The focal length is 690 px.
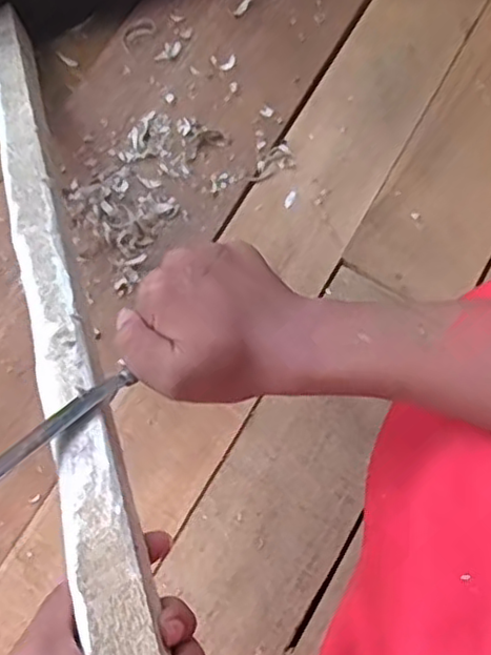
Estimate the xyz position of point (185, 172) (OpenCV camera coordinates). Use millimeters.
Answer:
(-57, -144, 679)

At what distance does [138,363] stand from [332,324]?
10.9cm

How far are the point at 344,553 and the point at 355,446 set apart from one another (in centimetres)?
8.9

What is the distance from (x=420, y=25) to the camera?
0.75 metres

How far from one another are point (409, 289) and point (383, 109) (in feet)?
0.63

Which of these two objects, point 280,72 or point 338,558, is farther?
point 280,72

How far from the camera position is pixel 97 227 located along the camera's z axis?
648 millimetres

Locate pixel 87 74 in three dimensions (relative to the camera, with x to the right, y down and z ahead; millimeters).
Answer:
(-155, -246, 718)

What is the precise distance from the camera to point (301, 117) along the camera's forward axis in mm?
709

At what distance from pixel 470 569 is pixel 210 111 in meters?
0.51

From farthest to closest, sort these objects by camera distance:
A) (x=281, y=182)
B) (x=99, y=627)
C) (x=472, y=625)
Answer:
(x=281, y=182), (x=472, y=625), (x=99, y=627)

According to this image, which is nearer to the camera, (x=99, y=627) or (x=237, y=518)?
(x=99, y=627)

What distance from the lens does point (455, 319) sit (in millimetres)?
364

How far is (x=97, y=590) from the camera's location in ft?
0.98

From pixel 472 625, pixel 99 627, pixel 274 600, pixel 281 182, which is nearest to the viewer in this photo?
pixel 99 627

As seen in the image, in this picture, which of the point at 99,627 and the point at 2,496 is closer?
the point at 99,627

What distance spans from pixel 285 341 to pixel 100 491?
5.05 inches

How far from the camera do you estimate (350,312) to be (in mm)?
385

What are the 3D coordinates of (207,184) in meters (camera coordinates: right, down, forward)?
(-0.036, -0.133, 0.679)

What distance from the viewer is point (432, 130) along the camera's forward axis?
70.1 centimetres

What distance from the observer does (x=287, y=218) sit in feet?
2.17

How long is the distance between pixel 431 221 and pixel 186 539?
1.222 feet

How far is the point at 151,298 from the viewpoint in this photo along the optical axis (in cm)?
38.5
